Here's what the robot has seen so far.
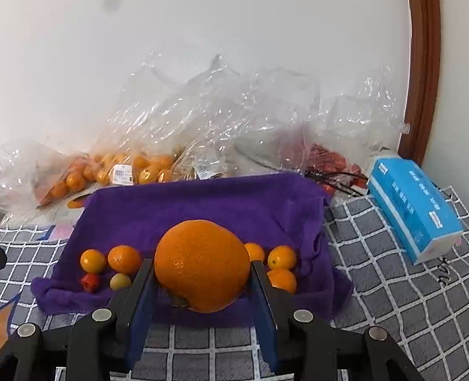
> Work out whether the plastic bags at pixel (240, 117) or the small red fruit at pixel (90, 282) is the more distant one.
the plastic bags
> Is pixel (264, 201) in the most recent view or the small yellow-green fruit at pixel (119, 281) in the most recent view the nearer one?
the small yellow-green fruit at pixel (119, 281) in the most recent view
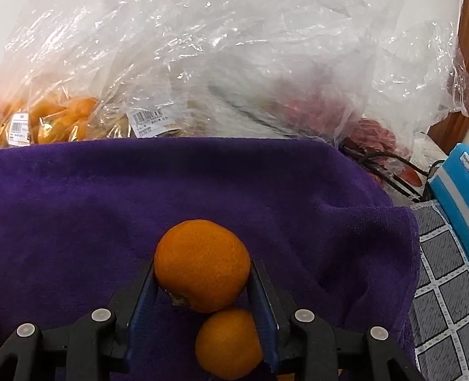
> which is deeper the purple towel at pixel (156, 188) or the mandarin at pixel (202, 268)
the purple towel
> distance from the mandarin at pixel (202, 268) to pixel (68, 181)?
5.6 in
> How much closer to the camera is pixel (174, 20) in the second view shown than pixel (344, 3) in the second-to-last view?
7.7 in
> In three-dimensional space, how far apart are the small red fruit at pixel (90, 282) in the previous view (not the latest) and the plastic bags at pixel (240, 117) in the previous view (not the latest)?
11.9 in
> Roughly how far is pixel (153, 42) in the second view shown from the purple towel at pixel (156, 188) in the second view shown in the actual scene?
5.0 in
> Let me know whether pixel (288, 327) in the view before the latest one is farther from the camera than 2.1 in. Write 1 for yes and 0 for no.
1
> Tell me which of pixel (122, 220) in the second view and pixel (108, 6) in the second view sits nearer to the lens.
pixel (122, 220) in the second view
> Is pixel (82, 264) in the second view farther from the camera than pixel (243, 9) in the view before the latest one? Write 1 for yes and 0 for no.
0
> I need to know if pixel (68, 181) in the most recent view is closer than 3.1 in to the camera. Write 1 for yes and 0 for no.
0
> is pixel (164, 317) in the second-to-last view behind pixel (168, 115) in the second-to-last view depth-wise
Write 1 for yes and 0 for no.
0
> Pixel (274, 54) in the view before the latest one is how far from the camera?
17.1 in
